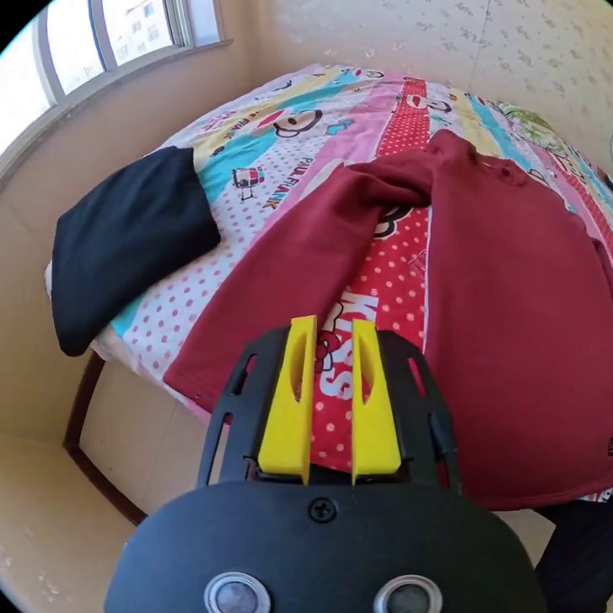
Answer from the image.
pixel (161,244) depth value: 29.6 centimeters
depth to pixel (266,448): 6.4 centimeters
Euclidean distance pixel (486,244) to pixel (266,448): 35.7 centimeters
